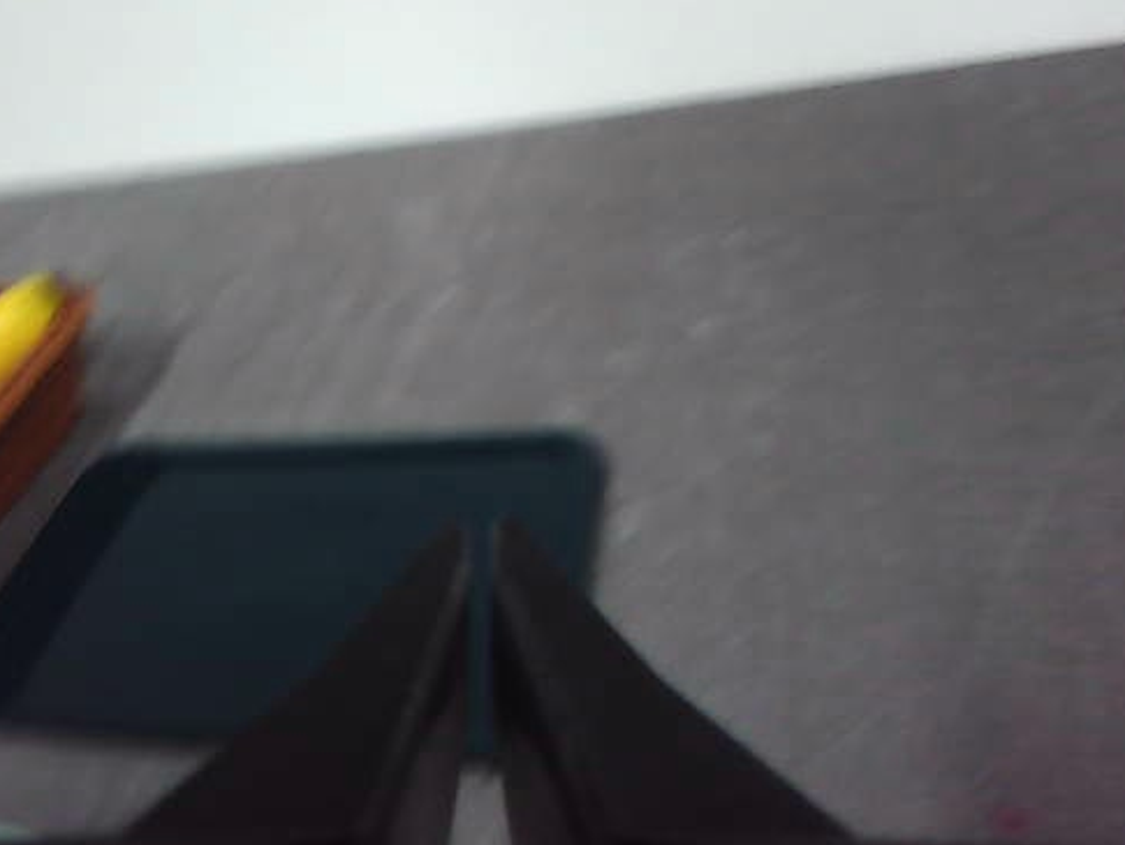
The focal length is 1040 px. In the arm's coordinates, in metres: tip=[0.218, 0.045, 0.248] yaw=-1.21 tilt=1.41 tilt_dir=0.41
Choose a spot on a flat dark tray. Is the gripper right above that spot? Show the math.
Flat dark tray: at (292, 572)
Spot straight below the gripper: below the image
Gap right in the image ≈ -0.140 m
Gap up in the image ≈ 0.232 m
Image right, in the arm's axes = (cos(yaw), sin(yaw)) = (cos(-1.21), sin(-1.21)) = (0.353, -0.936)
Image up, in the arm's axes = (-sin(yaw), cos(yaw)) = (0.936, 0.353)
Move = gap right × image right + gap up × image up = -0.140 × (0.353, -0.936) + 0.232 × (0.936, 0.353) = (0.168, 0.213) m
Target = tip + move = (0.218, 0.045) + (0.168, 0.213) = (0.386, 0.258) m
Distance to move = √(0.168² + 0.213²) = 0.271 m
Lined up (within 0.02 m)? 0.271 ≥ 0.02, so no
